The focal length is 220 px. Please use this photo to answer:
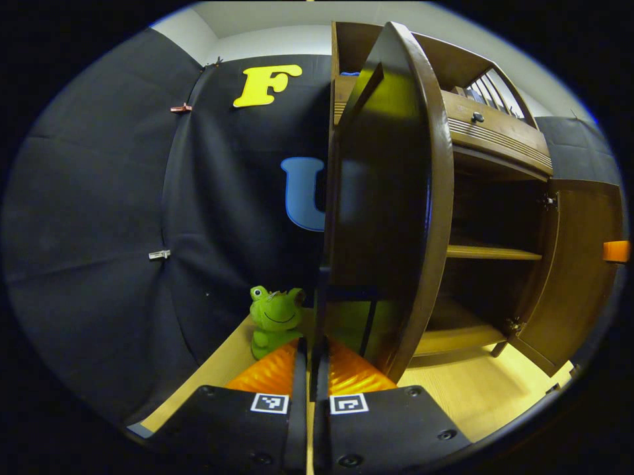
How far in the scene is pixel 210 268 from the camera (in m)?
0.821

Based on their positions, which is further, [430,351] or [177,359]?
[177,359]

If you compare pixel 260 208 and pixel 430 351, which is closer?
pixel 430 351

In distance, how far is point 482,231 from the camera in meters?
0.615

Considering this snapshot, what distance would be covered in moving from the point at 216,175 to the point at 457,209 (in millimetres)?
925

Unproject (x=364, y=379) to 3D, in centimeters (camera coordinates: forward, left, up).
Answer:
(7.6, -2.3, -7.5)

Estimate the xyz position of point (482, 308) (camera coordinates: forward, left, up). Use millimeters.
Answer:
(548, -601, -287)

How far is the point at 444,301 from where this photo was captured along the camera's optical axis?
0.668 meters

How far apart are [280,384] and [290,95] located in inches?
39.01

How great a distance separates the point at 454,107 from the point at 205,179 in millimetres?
878

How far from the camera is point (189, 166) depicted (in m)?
0.724

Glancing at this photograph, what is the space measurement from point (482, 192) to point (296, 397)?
856 millimetres

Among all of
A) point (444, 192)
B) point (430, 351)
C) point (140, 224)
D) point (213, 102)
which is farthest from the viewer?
point (213, 102)

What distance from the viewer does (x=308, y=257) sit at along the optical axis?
83.8 centimetres

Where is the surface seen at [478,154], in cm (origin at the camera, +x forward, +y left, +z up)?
(29.2, -31.7, 18.7)

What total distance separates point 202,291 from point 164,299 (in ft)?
0.642

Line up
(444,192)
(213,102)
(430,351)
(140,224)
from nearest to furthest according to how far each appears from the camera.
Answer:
(444,192) → (430,351) → (140,224) → (213,102)

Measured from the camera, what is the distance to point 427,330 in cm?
51.2

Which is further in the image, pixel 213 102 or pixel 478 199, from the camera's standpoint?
pixel 213 102

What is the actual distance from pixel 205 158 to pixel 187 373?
1.231 metres

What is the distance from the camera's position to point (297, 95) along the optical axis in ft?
2.296

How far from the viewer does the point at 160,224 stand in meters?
0.676

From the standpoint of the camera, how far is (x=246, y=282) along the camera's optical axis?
0.882 meters
